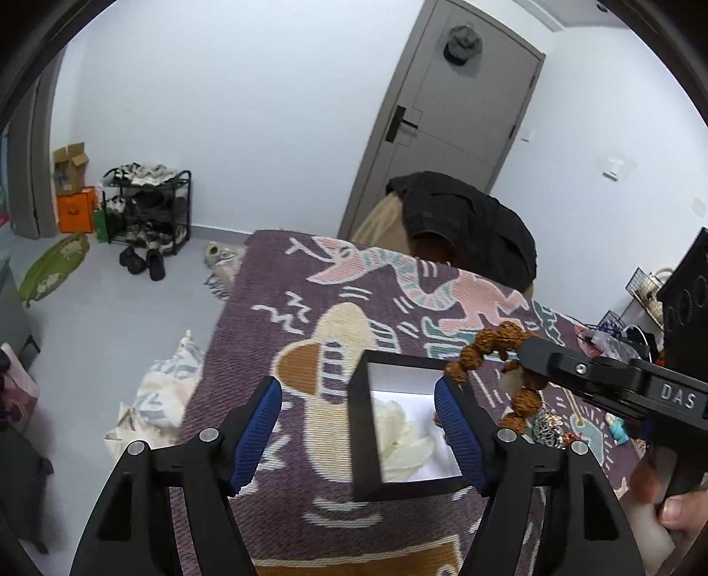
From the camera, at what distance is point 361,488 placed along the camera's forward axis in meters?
0.171

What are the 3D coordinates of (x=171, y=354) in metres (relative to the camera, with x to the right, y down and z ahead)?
(-0.797, 0.198, 0.964)

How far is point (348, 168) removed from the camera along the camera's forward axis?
146.5cm

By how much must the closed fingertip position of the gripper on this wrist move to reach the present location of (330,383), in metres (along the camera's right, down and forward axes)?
(-0.025, 0.039, 0.130)

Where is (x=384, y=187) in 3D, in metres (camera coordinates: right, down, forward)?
(0.171, -0.740, 1.552)

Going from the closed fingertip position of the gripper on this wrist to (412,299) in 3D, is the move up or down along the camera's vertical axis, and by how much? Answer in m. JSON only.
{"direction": "up", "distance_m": 0.048}

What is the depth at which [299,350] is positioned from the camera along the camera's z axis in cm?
27.9

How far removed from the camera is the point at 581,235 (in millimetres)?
896

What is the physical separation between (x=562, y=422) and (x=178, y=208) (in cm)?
190.3

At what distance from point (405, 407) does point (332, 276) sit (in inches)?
8.70

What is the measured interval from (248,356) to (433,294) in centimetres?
32.2

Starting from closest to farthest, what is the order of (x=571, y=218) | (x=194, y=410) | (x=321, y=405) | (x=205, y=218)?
(x=194, y=410) < (x=321, y=405) < (x=571, y=218) < (x=205, y=218)

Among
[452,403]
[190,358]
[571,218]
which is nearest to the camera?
[452,403]

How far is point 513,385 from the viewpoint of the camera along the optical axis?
0.140 m

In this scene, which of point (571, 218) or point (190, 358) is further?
point (571, 218)

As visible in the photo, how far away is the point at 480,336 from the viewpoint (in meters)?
0.162

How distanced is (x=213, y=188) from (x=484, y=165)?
1.753m

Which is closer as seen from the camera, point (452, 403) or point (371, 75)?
point (452, 403)

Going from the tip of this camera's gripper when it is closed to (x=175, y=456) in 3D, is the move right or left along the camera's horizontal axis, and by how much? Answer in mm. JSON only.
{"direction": "left", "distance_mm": 56}

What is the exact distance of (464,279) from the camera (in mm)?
474

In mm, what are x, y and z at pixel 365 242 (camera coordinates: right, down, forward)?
(23, -165, 670)

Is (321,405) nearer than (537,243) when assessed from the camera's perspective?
Yes

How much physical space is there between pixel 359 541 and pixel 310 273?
0.335 meters

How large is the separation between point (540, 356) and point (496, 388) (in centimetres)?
23.6

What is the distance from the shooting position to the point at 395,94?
45.99 inches

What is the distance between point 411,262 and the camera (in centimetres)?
45.9

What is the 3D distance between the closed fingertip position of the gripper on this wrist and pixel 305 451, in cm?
11.5
